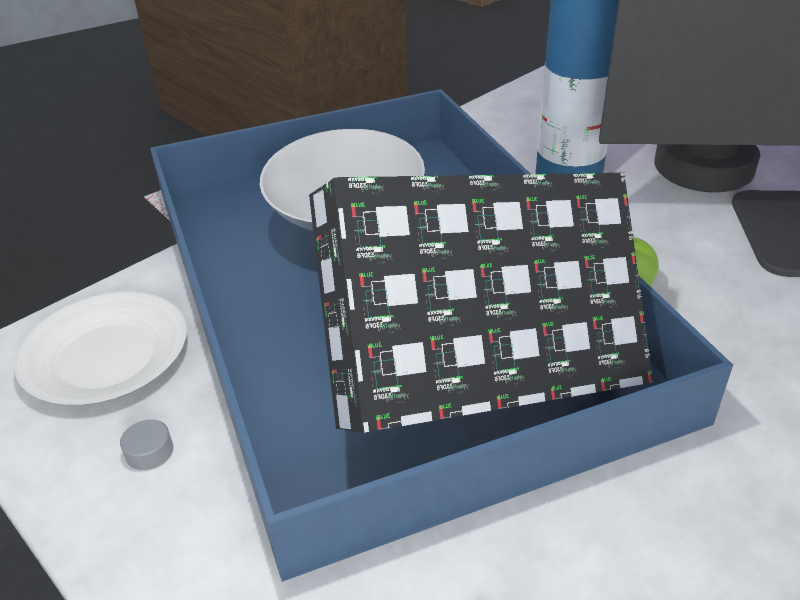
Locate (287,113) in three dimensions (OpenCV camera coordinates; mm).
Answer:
(-307, -508, 2141)

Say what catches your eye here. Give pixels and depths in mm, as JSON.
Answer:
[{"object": "plate", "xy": [100, 348], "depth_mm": 806}]

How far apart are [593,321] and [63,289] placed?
1.621 metres

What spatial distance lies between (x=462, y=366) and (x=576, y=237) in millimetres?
159

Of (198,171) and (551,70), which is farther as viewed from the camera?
(198,171)

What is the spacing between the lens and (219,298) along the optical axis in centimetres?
86.3

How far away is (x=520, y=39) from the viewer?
10.218ft

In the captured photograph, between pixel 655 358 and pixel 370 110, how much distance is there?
20.68 inches

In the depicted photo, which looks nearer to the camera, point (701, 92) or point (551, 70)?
point (701, 92)

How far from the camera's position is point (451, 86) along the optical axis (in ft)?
9.170

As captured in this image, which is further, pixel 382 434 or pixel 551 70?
pixel 551 70

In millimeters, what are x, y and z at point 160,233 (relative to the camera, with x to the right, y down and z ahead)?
(-648, -180, 2127)

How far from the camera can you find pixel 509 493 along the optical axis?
2.117 feet

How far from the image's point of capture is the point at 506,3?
3.440 meters

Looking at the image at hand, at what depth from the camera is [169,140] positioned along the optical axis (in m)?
2.543

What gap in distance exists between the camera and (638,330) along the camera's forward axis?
69.4cm

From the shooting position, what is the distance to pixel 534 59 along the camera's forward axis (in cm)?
295.7

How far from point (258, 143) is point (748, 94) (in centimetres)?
58.9
